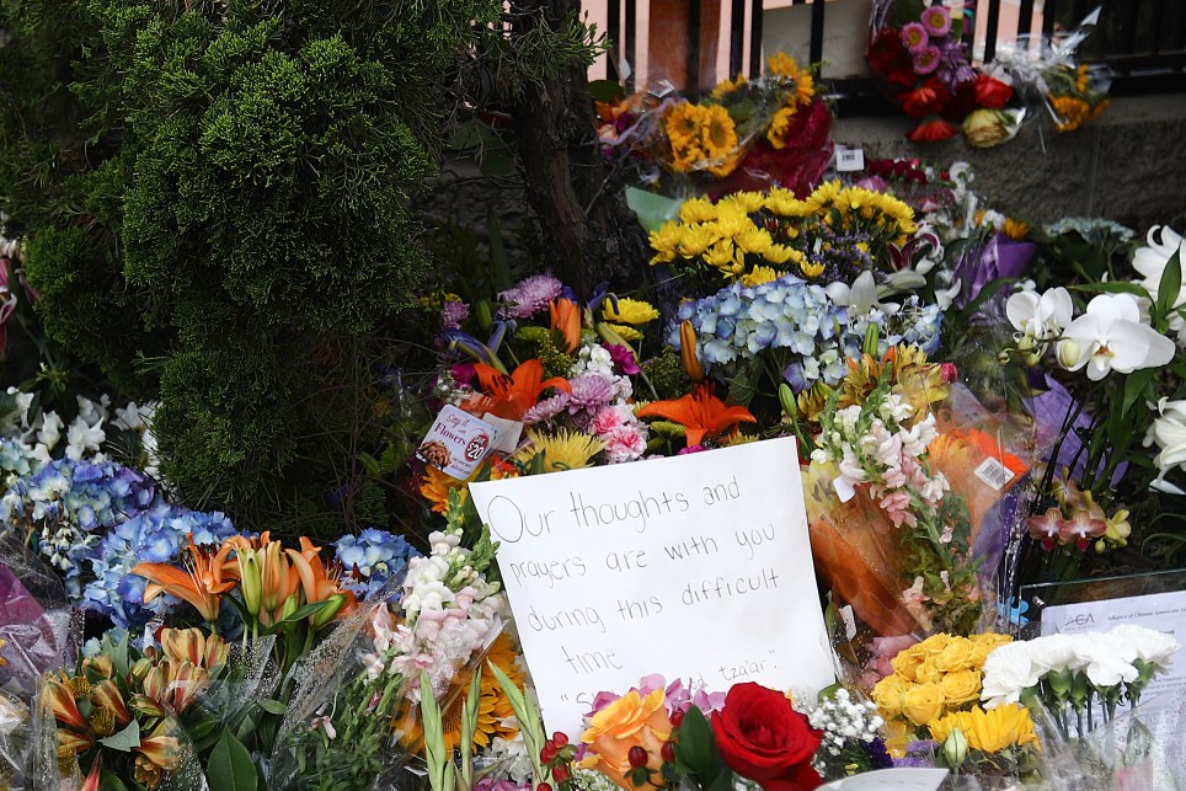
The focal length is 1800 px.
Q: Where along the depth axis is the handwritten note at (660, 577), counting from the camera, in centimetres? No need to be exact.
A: It's about 137 cm away.
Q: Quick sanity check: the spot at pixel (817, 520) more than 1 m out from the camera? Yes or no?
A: Yes.
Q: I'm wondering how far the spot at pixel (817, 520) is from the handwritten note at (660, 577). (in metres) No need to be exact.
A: ~0.15 m
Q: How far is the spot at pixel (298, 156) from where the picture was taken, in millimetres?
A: Somewhere near 1303 mm.
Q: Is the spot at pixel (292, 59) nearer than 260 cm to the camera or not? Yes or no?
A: Yes.
